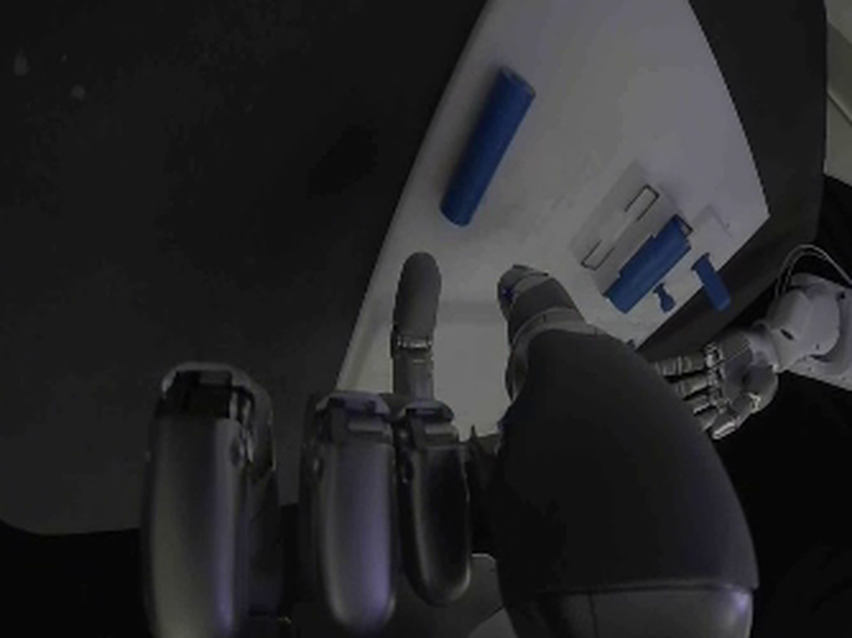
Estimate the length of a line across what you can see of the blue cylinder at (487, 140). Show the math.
Physical size ~ 5.0 cm
Opposite edges: (449, 217), (519, 78)
Size in pixels = sqrt((519 - 449)**2 + (217 - 78)**2) = 156 px
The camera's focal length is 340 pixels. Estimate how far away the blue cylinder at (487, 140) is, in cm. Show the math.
Distance from the camera = focal length * physical size / size in pixels = 340 * 5.0 / 156 = 10.9 cm
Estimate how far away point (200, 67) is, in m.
0.071
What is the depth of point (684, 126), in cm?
15.4
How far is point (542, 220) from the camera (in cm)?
17.4
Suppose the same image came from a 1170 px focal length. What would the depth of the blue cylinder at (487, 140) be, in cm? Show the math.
Distance from the camera = focal length * physical size / size in pixels = 1170 * 5.0 / 156 = 37.5 cm
